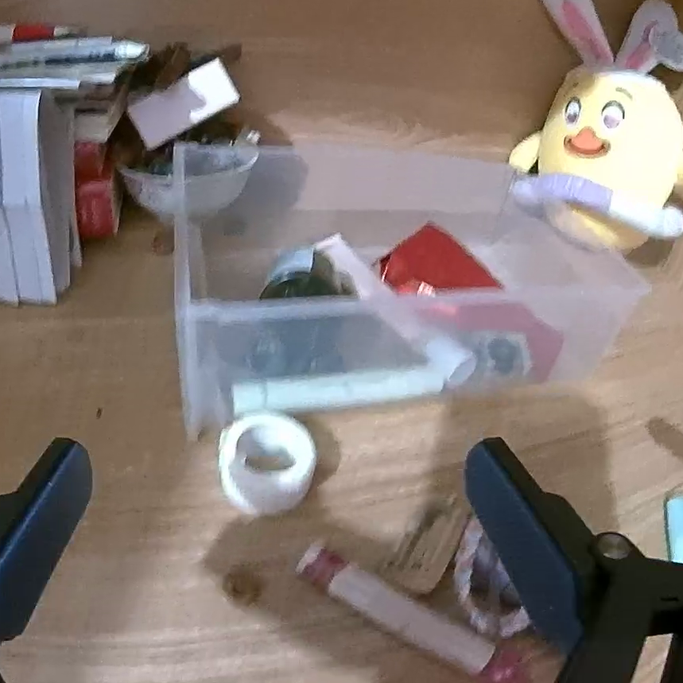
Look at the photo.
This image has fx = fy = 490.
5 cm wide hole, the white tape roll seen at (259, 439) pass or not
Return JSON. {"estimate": true}
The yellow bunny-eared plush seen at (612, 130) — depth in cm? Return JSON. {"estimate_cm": 32.6}
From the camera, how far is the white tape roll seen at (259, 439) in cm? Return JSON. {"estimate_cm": 20.3}
